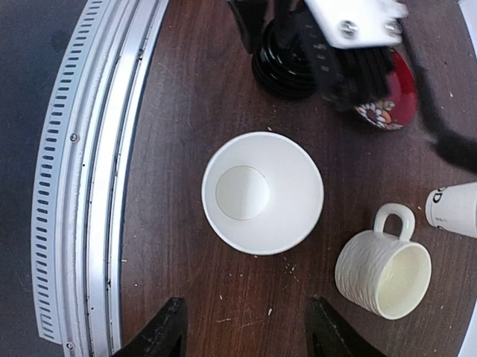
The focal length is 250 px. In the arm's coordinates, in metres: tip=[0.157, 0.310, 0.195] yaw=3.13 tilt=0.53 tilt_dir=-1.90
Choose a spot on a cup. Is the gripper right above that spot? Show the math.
Cup: at (383, 269)
Going straight down, the gripper lands at: (215, 240)
Gap right in the picture ~ 0.160 m
Gap up in the picture ~ -0.030 m
Picture right, in the arm's axes = (cos(yaw), sin(yaw)) = (cos(3.13), sin(3.13)) = (-1.000, 0.012)
Picture up, in the arm's axes = (-sin(yaw), cos(yaw)) = (-0.012, -1.000)
Move = gap right * picture right + gap up * picture up = 0.160 * (-1.000, 0.012) + (-0.030) * (-0.012, -1.000) = (-0.160, 0.032) m
New position = tip + move = (0.157, 0.310) + (-0.160, 0.032) = (-0.003, 0.342) m
Length of the move = sqrt((-0.160)**2 + 0.032**2) = 0.163 m
Lined up (within 0.02 m)? 0.163 >= 0.02, so no
